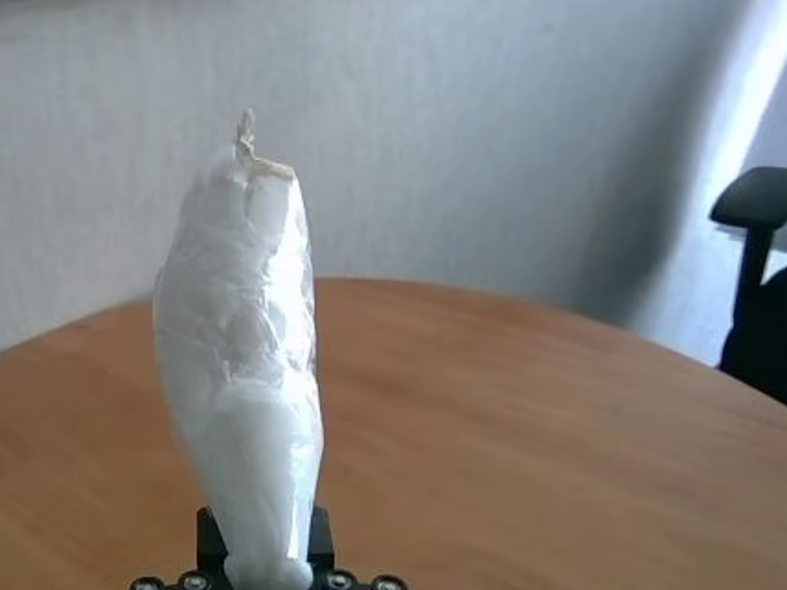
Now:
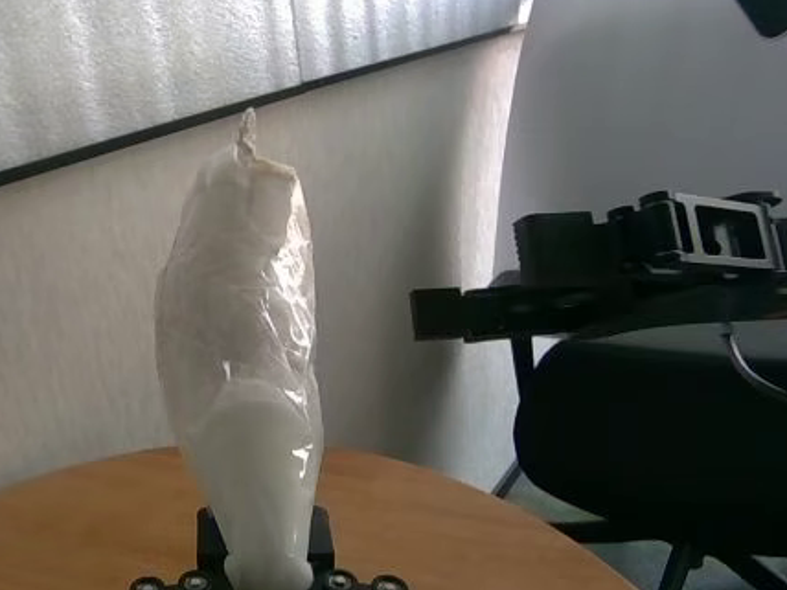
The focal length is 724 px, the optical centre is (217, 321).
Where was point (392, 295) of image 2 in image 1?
[616, 169]
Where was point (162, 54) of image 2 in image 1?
out of view
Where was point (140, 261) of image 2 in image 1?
[365, 76]
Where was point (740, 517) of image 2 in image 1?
out of view
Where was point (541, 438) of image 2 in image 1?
[754, 358]
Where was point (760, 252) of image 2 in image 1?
out of view
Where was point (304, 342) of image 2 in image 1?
moved
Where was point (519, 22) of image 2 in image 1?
out of view
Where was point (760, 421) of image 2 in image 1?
out of view
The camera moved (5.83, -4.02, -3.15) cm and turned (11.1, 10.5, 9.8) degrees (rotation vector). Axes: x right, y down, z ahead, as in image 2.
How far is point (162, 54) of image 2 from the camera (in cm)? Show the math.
Same point in image 1: out of view, so can't triangulate
Depth by eye: about 67.6 cm
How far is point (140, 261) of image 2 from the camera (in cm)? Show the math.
Same point in image 1: (365, 76)
Lens distortion: small
Corrected for the turn = (365, 76) rotated by (-11.1, -10.5, -9.8) degrees = (198, 218)
Parallax in x = 198 - 140 = 58 px
Pixels from centre = 198 - 217 = -19 px
Depth = (focal length * move right - pixels from centre * move ahead) / parallax = (724 * 5.83 - (-19) * (-3.15)) / 58 = (4220.92 - 59.85) / 58 = 4161.07 / 58 = 71.7 cm
